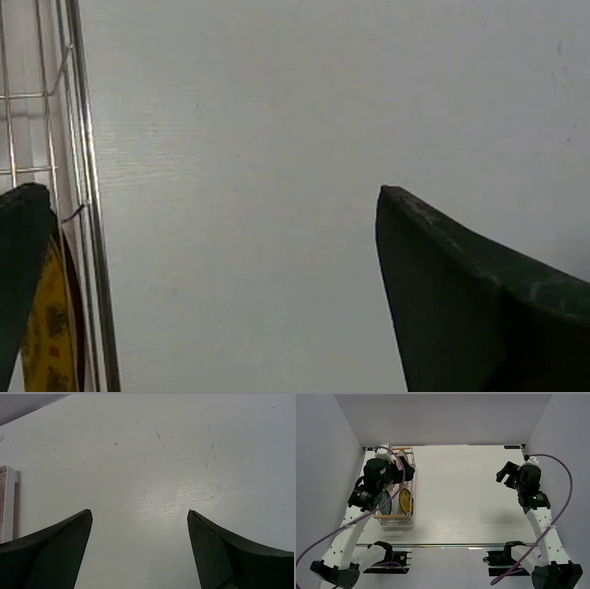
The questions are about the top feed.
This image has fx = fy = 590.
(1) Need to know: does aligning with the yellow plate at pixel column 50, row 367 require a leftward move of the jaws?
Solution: Yes.
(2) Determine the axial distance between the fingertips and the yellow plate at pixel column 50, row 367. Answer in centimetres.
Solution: 3.4 cm.
